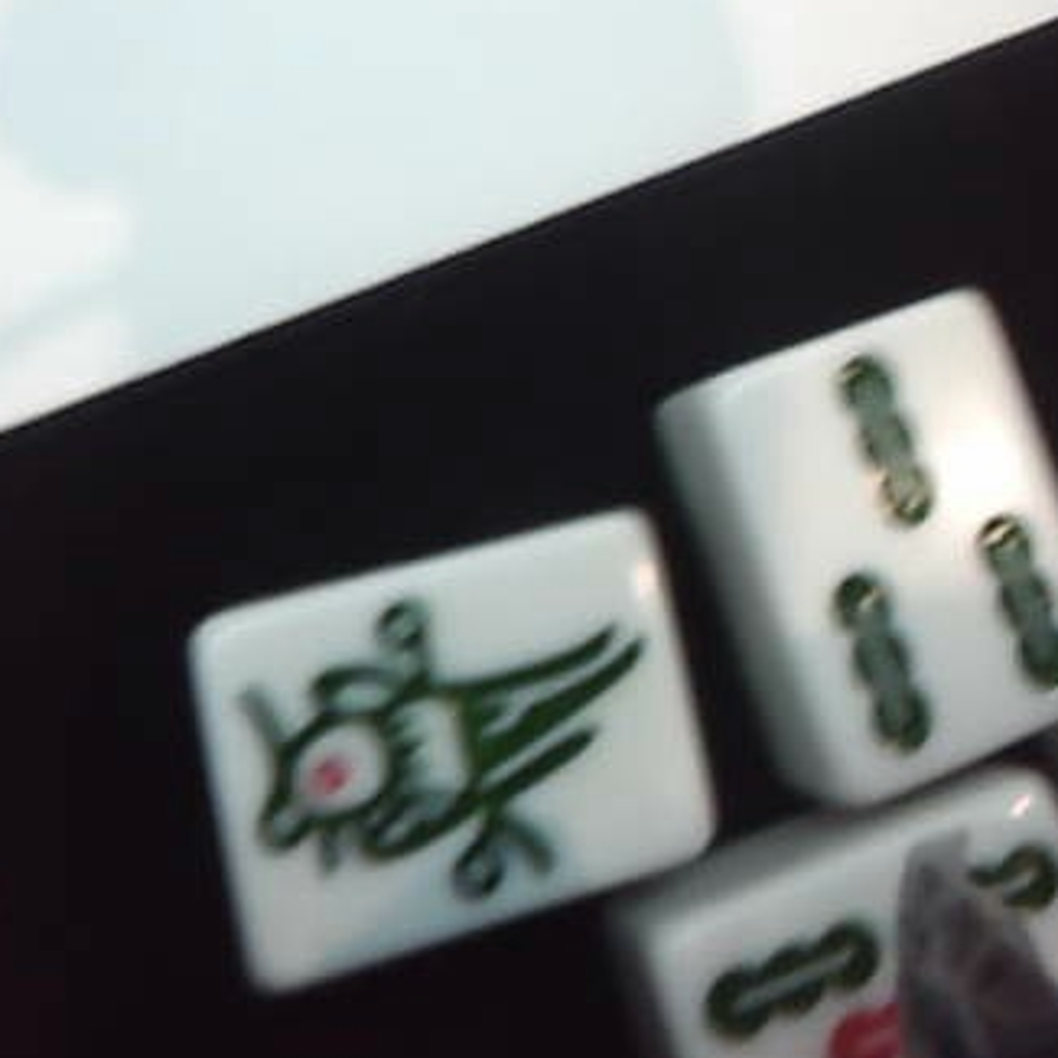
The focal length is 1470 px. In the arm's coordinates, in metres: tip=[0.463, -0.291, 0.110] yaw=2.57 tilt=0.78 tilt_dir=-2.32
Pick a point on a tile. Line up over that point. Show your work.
Tile: at (450, 740)
Going straight down, the gripper lands at: (375, 860)
Gap right in the picture: about 0.007 m
Gap up in the picture: about 0.012 m
Picture right, in the arm's axes = (cos(yaw), sin(yaw)) = (cos(2.57), sin(2.57)) = (-0.841, 0.541)
Picture up, in the arm's axes = (-sin(yaw), cos(yaw)) = (-0.541, -0.841)
Move = gap right * picture right + gap up * picture up = 0.007 * (-0.841, 0.541) + 0.012 * (-0.541, -0.841) = (-0.012, -0.006) m
Target = tip + move = (0.463, -0.291) + (-0.012, -0.006) = (0.451, -0.297) m
Length of the move = sqrt((-0.012)^2 + (-0.006)^2) = 0.013 m
Lined up already (within 0.02 m)? 0.013 < 0.02, so yes
